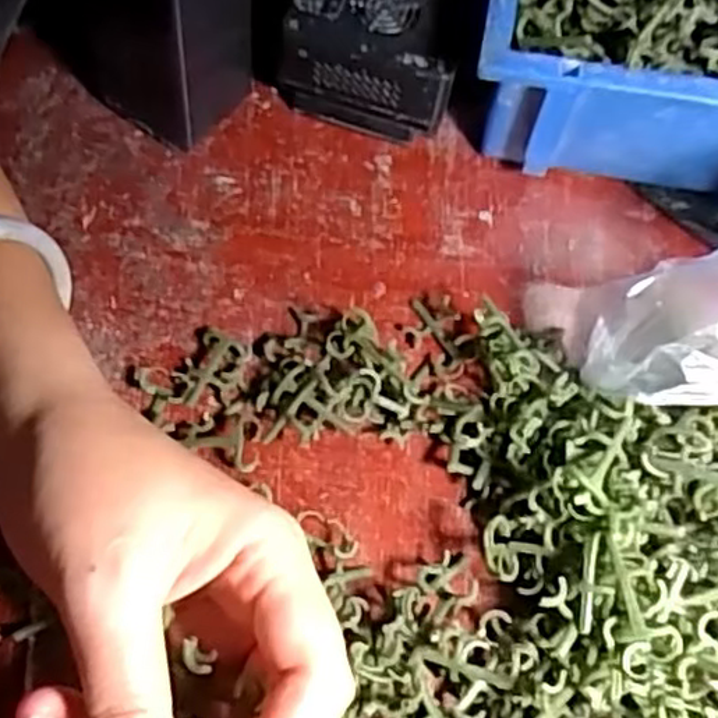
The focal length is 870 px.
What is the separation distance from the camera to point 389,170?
1.306 feet

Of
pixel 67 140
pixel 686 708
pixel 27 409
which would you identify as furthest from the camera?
pixel 67 140

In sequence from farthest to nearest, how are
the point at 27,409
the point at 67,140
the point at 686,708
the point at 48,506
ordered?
the point at 67,140 > the point at 686,708 > the point at 27,409 > the point at 48,506

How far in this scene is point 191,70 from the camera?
348 millimetres

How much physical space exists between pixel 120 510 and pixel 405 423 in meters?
0.140

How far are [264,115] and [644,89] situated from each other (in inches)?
6.67

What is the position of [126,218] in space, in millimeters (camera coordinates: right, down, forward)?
(-102, -62, 373)

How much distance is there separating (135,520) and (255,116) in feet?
0.787

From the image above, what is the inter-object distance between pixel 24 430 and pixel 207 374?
0.106m

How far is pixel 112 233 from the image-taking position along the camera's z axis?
36.9 cm

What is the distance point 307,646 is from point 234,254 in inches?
7.82

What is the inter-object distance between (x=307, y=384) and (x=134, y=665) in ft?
0.463

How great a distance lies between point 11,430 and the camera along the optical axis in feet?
0.802

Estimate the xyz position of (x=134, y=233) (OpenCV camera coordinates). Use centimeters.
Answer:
(-9.8, -5.5, 37.1)

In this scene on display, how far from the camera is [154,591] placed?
21.6 cm

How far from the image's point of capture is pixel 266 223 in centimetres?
38.0

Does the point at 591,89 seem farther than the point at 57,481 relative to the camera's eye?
Yes

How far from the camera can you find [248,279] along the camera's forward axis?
368 mm

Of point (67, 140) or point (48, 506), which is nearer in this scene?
point (48, 506)

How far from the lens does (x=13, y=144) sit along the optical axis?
1.260 ft

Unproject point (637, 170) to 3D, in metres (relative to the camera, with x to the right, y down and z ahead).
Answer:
(0.124, -0.084, 0.396)

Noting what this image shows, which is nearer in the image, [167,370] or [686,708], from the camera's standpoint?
[686,708]

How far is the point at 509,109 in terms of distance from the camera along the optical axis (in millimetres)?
366
